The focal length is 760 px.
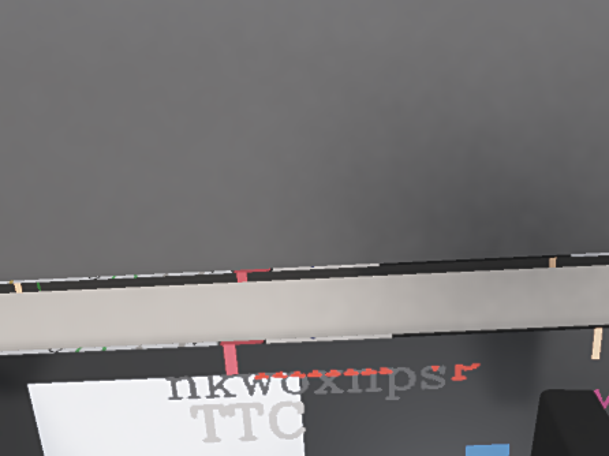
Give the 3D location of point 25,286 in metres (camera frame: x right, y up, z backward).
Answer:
(-0.051, -0.011, -0.139)

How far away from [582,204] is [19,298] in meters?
0.102

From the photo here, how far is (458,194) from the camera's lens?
132mm

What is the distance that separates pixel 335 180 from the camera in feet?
0.429

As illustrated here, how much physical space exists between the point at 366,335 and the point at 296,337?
0.011 metres

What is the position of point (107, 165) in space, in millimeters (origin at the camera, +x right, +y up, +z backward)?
(-34, 11, -130)

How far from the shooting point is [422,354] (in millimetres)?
117

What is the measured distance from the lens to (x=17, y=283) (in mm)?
139

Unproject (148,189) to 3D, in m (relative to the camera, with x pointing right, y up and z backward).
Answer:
(-0.027, 0.007, -0.132)

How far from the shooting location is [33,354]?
4.63 inches

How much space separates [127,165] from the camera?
0.130 metres

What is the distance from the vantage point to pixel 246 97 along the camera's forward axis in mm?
125

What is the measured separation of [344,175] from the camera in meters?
0.130

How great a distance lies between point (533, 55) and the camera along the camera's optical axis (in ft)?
0.398
